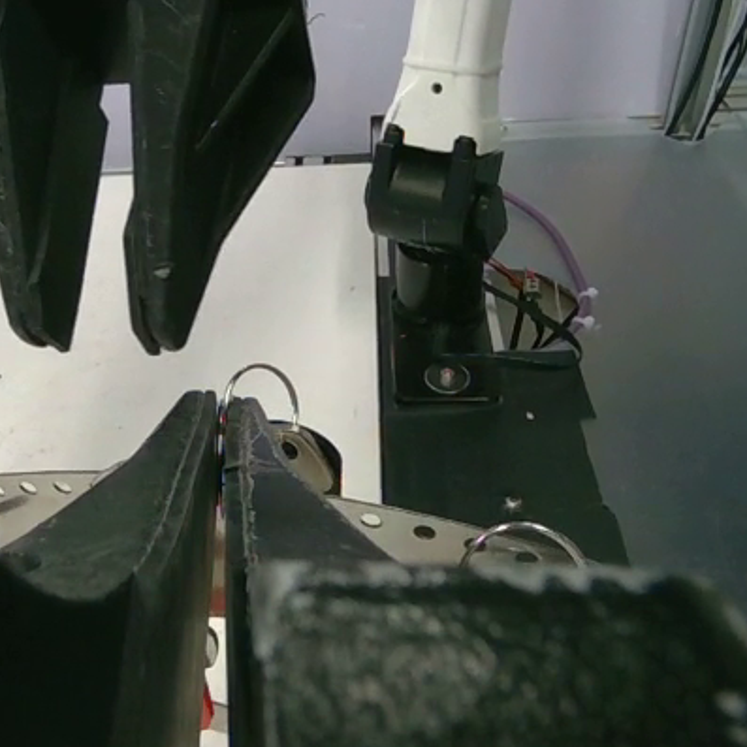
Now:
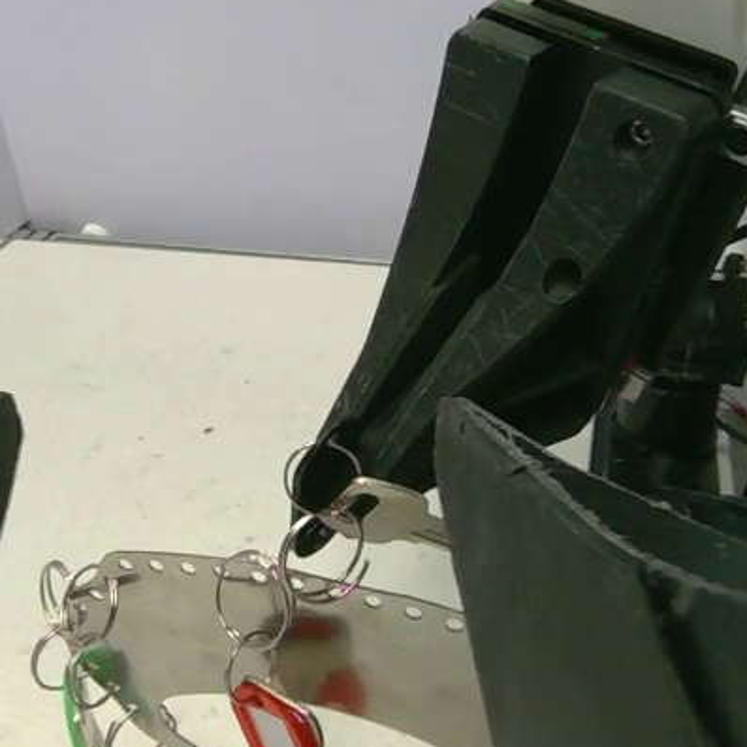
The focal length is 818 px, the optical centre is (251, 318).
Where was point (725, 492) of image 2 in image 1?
[496, 348]
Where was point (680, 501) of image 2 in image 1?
[459, 365]
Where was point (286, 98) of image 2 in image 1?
hidden
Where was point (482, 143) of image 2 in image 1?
moved
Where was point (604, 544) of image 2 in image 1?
on the gripper
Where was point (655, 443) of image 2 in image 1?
[433, 314]
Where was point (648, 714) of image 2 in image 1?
on the gripper
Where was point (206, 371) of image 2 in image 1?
out of view
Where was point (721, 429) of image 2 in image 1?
[487, 291]
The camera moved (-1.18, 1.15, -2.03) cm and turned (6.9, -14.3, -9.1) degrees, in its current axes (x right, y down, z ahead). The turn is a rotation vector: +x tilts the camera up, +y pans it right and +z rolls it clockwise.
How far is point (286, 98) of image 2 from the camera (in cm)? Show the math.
In image 1: hidden, so can't triangulate
Estimated depth ≈ 88.5 cm
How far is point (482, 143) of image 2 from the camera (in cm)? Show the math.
In image 1: it moved, so can't triangulate
Estimated depth ≈ 18.7 cm
